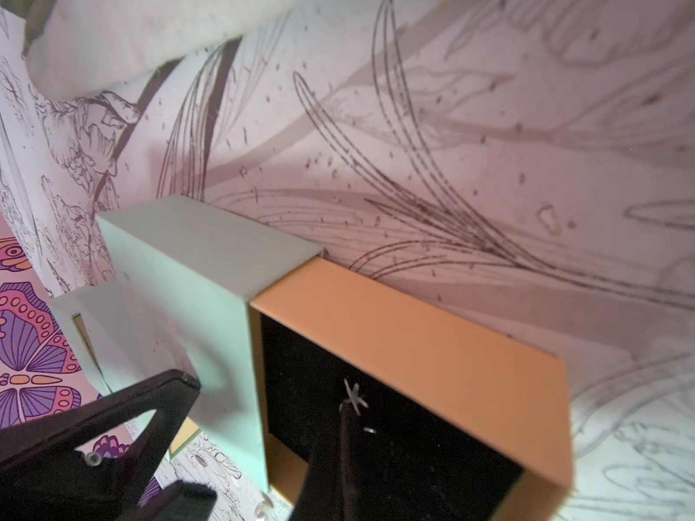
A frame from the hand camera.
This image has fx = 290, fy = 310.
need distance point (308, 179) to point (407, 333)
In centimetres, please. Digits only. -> 5.5
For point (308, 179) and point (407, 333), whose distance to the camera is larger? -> point (308, 179)
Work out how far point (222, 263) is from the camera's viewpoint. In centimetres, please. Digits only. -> 9.1
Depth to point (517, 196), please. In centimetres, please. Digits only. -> 6.6
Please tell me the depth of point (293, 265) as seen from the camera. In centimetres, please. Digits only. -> 9.2
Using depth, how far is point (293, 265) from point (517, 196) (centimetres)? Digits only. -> 6.3
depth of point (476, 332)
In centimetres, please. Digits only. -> 7.8
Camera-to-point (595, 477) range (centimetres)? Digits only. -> 8.1
